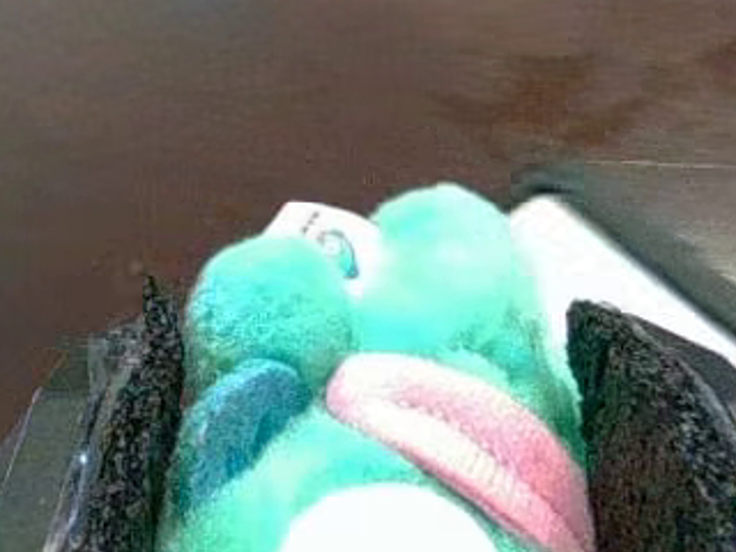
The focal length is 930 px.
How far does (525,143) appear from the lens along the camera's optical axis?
0.182m

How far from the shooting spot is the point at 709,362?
9.2 cm

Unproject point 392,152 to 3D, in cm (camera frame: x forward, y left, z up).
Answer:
(18.8, -0.5, 2.5)

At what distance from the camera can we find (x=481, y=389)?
104 mm

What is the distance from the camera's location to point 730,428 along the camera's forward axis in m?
0.083

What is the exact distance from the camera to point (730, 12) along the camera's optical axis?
19.6cm

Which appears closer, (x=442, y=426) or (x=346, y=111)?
(x=442, y=426)

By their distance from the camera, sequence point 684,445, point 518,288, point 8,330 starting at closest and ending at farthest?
point 684,445 < point 518,288 < point 8,330

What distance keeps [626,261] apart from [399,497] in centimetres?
8.0

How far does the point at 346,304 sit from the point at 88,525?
4.4 cm

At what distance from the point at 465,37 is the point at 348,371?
0.411 feet

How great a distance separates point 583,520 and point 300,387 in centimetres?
3.2

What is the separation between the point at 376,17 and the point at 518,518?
0.155 meters

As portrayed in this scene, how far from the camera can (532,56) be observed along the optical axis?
200mm

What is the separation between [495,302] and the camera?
4.37 inches

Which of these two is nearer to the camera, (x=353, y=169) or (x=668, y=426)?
(x=668, y=426)

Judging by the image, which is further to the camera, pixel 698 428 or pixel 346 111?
pixel 346 111

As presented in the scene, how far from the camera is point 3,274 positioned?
18.8 cm

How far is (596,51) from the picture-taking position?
0.645 feet

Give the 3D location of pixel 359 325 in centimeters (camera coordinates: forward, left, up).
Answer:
(11.0, 0.1, -0.6)

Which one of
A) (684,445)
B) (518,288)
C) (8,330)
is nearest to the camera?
(684,445)

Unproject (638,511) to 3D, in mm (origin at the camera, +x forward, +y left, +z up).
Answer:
(91, -25, -22)

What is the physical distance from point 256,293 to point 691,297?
7.6 cm
